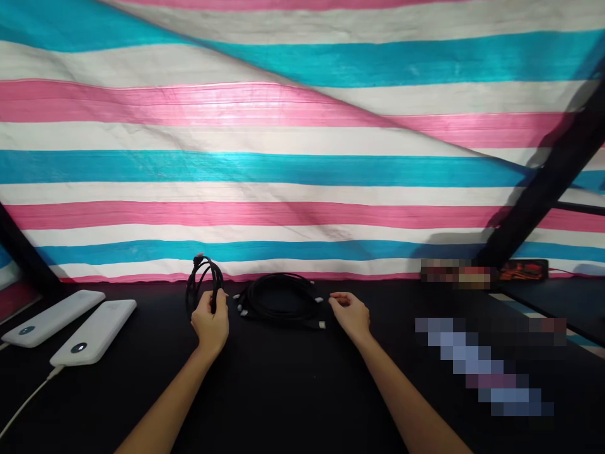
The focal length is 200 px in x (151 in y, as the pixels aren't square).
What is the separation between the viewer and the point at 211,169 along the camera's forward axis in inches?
14.50

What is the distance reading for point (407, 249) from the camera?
59.1cm

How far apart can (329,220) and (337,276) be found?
22.0 centimetres

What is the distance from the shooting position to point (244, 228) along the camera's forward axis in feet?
1.466

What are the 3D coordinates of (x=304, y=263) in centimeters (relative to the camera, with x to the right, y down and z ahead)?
(0.2, 13.0, 54.7)

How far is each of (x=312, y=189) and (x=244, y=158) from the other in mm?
162

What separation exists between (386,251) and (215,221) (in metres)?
0.451

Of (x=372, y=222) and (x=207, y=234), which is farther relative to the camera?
(x=372, y=222)

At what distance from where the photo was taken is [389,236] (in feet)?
1.797

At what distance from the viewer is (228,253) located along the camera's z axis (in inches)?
19.11

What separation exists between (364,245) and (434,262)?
0.235 meters

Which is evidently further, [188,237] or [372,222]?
[372,222]

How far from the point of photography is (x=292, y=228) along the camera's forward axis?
1.565 feet

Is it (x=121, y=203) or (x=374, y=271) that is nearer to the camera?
(x=121, y=203)

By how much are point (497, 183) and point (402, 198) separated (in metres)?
0.198

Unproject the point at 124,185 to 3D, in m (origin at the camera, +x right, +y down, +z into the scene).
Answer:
(-0.352, -0.110, 0.335)

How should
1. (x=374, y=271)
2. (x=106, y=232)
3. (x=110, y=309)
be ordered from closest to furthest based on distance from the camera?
(x=110, y=309)
(x=106, y=232)
(x=374, y=271)

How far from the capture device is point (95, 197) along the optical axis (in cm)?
33.3

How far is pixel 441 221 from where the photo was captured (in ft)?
1.789

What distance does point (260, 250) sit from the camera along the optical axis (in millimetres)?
501

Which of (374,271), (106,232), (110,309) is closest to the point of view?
(110,309)

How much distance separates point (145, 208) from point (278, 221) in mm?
294

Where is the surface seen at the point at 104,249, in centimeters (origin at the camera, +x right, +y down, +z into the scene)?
(-47.9, 7.5, 39.8)
